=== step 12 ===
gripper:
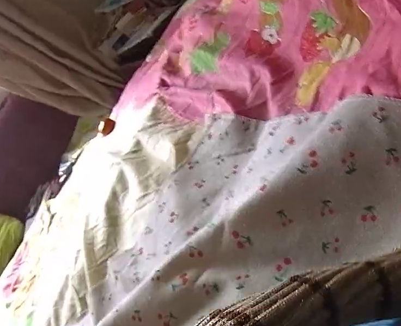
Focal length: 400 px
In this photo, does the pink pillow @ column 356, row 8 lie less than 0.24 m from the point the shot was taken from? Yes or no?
No.
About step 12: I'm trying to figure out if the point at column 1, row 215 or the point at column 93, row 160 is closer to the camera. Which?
point at column 93, row 160
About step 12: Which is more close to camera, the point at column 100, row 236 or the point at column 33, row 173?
point at column 100, row 236
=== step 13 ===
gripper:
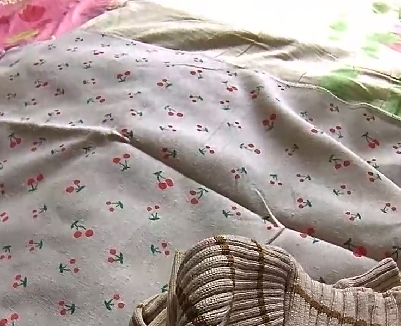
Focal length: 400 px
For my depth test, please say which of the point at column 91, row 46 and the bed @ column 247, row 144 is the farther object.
point at column 91, row 46
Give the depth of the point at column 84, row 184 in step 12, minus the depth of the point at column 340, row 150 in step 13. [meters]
0.432
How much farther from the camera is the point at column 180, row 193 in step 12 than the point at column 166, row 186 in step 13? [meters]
0.126
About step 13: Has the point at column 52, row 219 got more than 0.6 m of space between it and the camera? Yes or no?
No.
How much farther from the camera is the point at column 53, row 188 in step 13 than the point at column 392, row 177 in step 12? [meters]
0.070
